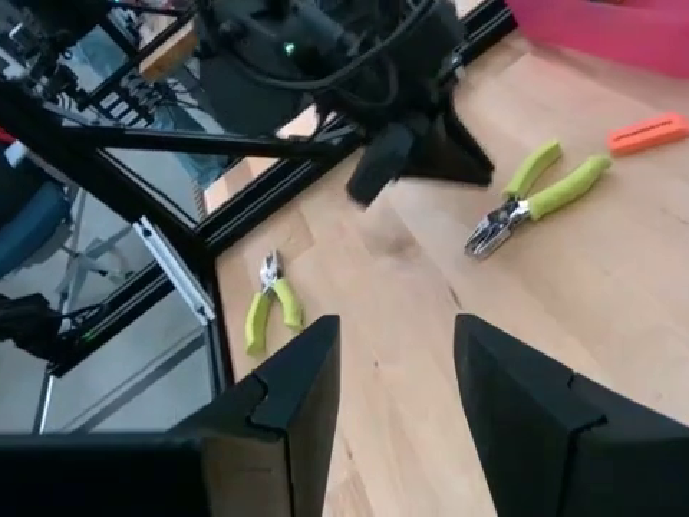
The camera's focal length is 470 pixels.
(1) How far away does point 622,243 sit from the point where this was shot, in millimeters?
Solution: ~341 millimeters.
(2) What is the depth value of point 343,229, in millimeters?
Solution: ~528 millimeters.
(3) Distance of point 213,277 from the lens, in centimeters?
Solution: ~61.5 centimeters.
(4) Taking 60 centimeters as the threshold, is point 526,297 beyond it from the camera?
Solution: No.
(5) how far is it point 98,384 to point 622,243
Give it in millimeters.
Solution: ~2357 millimeters.
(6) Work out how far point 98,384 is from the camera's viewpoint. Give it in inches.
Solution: ~86.0 inches.
